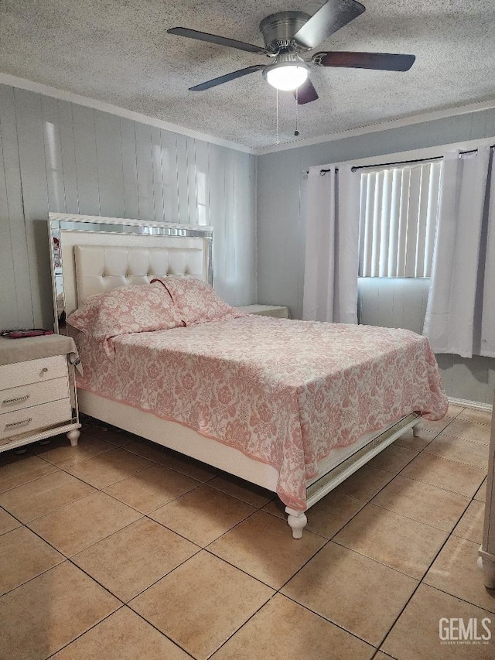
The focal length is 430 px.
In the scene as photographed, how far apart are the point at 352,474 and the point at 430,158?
270 centimetres

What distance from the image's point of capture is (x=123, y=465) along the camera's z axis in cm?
267

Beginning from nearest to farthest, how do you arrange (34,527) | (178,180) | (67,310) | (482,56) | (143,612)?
(143,612)
(34,527)
(482,56)
(67,310)
(178,180)

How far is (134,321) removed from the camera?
2.97 metres

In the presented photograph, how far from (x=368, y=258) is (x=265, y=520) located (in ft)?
9.17

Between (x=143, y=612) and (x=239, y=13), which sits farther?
(x=239, y=13)

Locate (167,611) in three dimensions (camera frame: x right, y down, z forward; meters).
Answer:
(-0.29, 1.00, 1.53)

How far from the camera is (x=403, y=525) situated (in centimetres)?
203

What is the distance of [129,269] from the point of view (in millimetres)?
3537

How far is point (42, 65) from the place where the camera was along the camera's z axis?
268 centimetres

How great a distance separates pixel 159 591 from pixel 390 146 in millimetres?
3833

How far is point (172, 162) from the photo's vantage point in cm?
396

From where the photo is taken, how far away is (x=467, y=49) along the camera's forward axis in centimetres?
249

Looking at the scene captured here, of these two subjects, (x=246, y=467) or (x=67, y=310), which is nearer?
(x=246, y=467)

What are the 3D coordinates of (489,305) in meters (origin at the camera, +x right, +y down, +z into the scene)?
(1.91, -0.19, 3.39)

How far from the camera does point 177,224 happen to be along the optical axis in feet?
12.8

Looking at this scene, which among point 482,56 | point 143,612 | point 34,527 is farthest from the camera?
point 482,56

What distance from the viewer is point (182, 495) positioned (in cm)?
232

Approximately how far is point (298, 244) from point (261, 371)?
113 inches

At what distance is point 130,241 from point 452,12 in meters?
2.58

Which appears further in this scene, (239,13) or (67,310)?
(67,310)

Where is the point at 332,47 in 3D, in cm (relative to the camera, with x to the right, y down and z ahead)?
(49, -162, 247)

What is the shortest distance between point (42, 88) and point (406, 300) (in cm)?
336
